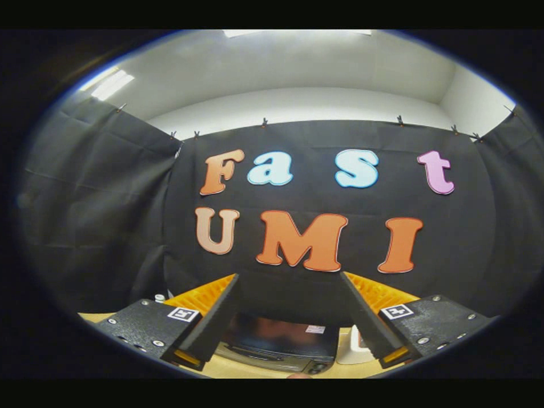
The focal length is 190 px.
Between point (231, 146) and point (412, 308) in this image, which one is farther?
point (231, 146)

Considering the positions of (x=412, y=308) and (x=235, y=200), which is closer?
(x=412, y=308)

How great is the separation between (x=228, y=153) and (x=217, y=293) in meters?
1.192

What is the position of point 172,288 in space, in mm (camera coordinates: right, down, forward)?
(-781, 714, 1138)

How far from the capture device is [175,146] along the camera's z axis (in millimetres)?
1372

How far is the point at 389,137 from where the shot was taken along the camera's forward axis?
2.679ft

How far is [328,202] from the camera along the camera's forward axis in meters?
0.860

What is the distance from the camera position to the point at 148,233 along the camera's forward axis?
1161 millimetres

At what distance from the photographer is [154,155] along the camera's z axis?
120.8cm

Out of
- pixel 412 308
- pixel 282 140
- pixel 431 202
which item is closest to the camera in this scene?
pixel 412 308

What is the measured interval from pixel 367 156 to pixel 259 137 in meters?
0.664

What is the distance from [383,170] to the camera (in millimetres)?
794

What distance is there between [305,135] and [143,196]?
3.908ft

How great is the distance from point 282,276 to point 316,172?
2.032ft

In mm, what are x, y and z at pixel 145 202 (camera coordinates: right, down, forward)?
(-933, -21, 1153)

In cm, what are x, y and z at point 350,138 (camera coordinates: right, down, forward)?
(41.8, -41.3, 89.7)

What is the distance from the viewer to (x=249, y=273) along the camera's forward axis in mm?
922

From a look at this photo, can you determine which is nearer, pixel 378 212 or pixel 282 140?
pixel 378 212

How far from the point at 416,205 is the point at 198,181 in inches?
51.71

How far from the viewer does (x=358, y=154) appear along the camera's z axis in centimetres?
85.9

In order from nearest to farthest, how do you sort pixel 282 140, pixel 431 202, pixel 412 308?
pixel 412 308, pixel 431 202, pixel 282 140

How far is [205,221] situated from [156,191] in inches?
21.59

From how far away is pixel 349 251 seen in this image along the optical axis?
0.765 m
